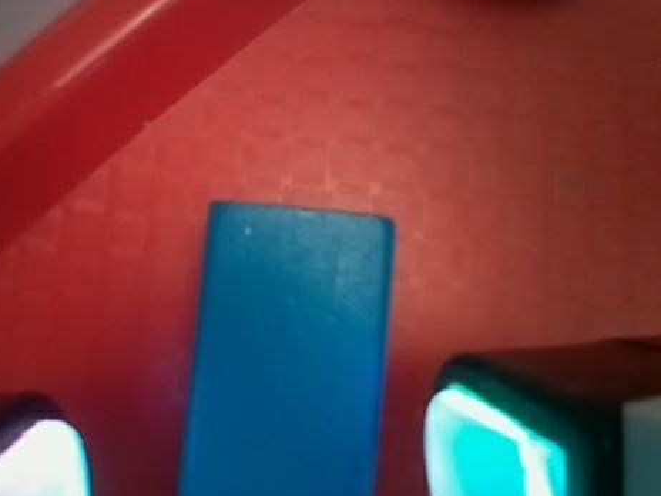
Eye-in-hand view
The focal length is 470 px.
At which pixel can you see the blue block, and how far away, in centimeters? <282, 392>, 7.2 centimetres
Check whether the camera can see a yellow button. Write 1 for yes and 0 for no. 0
